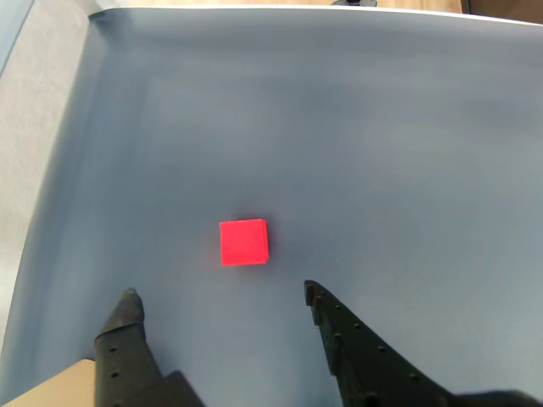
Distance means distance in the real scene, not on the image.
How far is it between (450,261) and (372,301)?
66mm

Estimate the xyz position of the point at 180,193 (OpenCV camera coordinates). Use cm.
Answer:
(-7.1, -0.8, 17.4)

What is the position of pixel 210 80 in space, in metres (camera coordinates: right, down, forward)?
(-0.048, -0.108, 0.185)

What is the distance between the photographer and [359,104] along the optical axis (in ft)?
0.58

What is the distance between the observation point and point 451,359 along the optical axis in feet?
0.49

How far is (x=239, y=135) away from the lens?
7.00 inches

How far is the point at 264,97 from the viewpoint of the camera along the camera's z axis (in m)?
0.18

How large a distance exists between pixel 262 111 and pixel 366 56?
0.10 metres

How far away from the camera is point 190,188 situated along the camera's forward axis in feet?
0.57

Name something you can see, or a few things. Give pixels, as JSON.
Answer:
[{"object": "cube", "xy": [243, 242]}]

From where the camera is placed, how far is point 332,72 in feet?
0.59

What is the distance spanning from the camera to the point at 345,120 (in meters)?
0.17

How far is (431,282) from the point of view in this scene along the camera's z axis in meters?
0.16

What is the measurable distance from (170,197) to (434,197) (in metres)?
0.21

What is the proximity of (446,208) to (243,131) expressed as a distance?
17.3 centimetres
